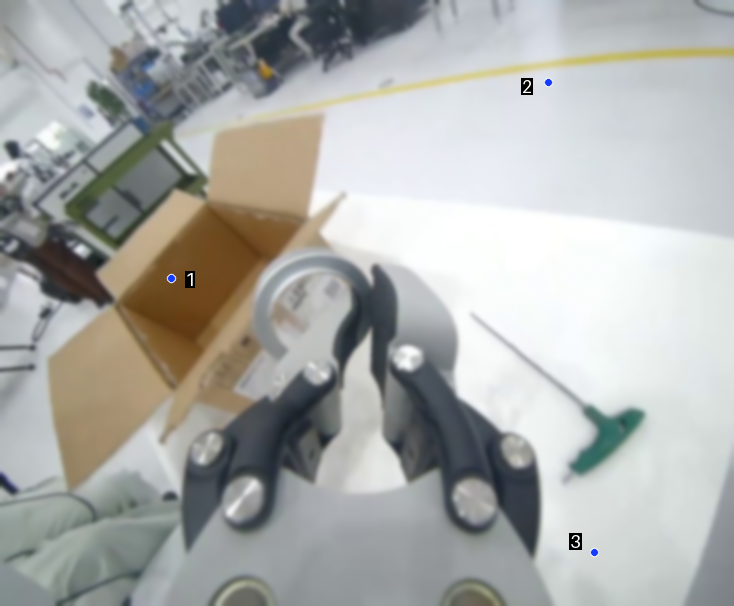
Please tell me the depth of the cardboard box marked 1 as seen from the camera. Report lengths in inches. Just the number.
21.0

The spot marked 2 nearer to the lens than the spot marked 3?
nope

